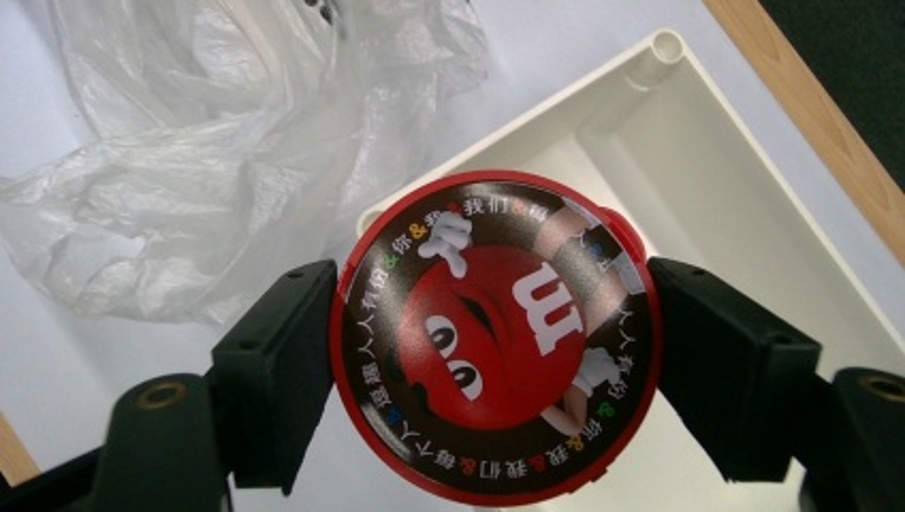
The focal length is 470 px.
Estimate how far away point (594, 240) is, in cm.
8.3
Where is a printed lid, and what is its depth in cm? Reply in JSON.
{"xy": [494, 321], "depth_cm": 8.6}
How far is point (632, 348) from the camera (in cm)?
8.4
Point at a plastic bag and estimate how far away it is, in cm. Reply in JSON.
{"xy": [259, 101], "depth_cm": 27.8}
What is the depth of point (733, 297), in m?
0.078
